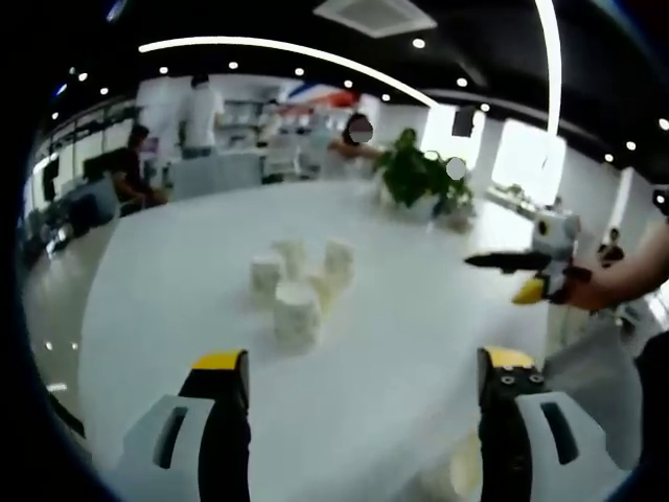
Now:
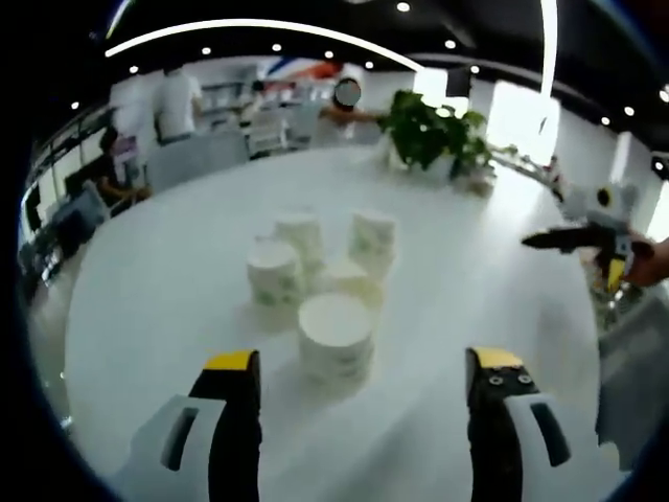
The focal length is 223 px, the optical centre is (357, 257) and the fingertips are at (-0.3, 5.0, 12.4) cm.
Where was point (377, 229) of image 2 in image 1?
[343, 253]
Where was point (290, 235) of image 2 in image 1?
[282, 253]
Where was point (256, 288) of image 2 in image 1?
[253, 292]
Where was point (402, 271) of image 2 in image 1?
[364, 289]
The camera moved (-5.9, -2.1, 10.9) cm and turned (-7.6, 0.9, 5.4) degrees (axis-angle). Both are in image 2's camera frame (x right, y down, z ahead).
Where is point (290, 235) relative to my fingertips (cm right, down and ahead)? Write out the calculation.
Same point in image 1: (282, 253)
Lens distortion: too large to triangulate
Depth: about 24.4 cm
Right of the camera: about -7.6 cm
Down from the camera: about -2.4 cm
Offset = (right, down, depth) - fingertips = (-7.6, -2.4, 24.4) - (-0.3, 5.0, 12.4) = (-7.3, -7.4, 12.0) cm
Between the fingers? no
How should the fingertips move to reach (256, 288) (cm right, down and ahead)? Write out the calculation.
Same point in image 1: (253, 292)
Lens distortion: too large to triangulate
Depth: about 19.6 cm
Right of the camera: about -9.6 cm
Down from the camera: about 2.9 cm
Offset = (right, down, depth) - fingertips = (-9.6, 2.9, 19.6) - (-0.3, 5.0, 12.4) = (-9.3, -2.1, 7.2) cm
Between the fingers? no
